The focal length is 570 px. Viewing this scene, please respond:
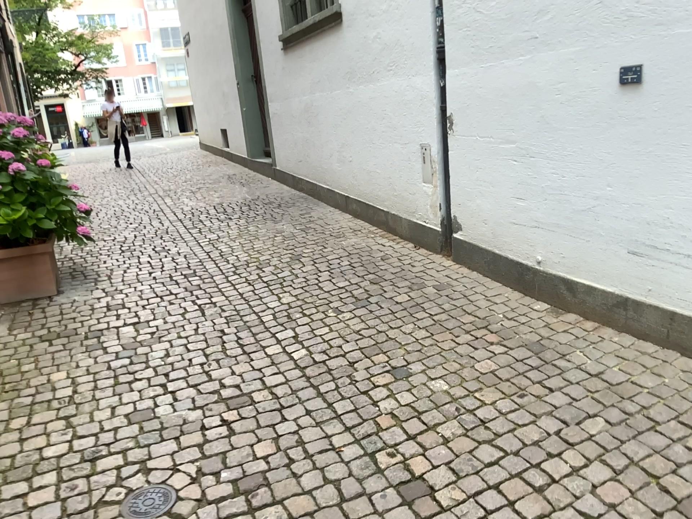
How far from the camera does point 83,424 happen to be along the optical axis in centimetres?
252

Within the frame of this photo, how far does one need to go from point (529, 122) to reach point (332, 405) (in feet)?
6.04

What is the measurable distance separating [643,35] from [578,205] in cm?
83

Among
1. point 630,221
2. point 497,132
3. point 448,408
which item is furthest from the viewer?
point 497,132

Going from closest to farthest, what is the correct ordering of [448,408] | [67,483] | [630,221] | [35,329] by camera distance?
[67,483], [448,408], [630,221], [35,329]

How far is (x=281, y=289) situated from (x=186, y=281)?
81 cm

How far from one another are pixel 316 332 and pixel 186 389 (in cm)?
81

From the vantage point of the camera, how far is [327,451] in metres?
2.24

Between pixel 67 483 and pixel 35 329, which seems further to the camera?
pixel 35 329

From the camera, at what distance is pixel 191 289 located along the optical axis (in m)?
4.14

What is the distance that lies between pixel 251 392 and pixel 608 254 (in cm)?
185

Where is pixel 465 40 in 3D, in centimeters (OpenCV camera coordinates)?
(76, -134, 351)

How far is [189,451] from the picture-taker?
2293 mm

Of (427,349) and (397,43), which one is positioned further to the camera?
(397,43)

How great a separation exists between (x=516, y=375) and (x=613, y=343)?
1.79ft

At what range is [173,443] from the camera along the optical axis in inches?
92.5

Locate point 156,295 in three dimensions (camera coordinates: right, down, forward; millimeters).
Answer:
(-1304, 248, 4078)

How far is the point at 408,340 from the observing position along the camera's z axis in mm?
3035

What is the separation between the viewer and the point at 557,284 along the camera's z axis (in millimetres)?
3152

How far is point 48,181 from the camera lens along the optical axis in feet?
13.6

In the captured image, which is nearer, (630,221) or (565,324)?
(630,221)

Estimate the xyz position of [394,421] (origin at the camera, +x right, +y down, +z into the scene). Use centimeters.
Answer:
(23, 67, 237)

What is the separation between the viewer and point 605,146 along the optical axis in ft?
8.84
